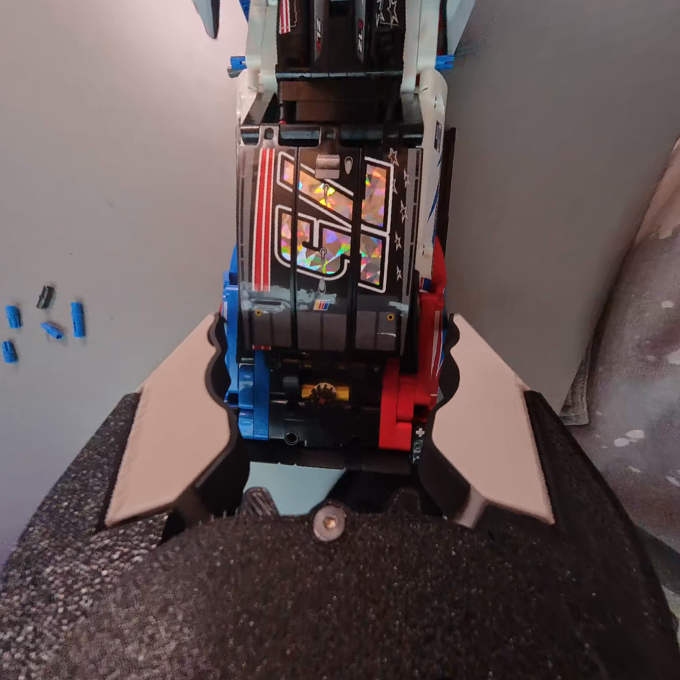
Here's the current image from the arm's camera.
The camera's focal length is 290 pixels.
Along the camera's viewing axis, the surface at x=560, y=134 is 166 millimetres out.
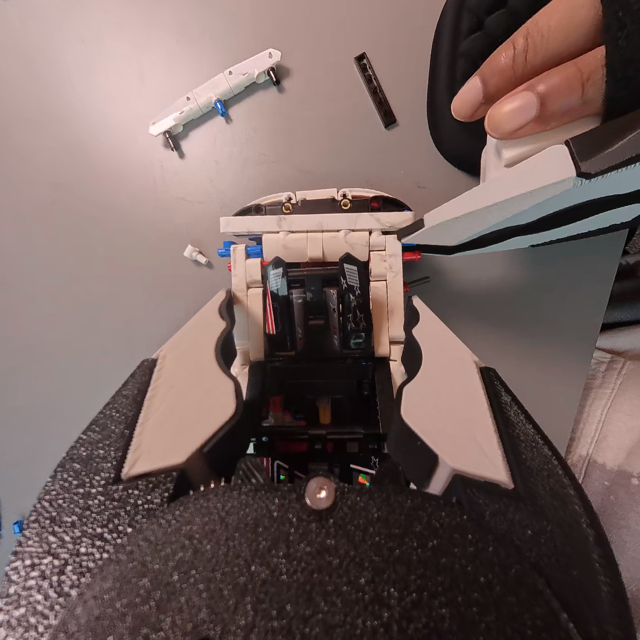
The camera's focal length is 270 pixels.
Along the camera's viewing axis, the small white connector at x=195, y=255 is 185 millimetres out.
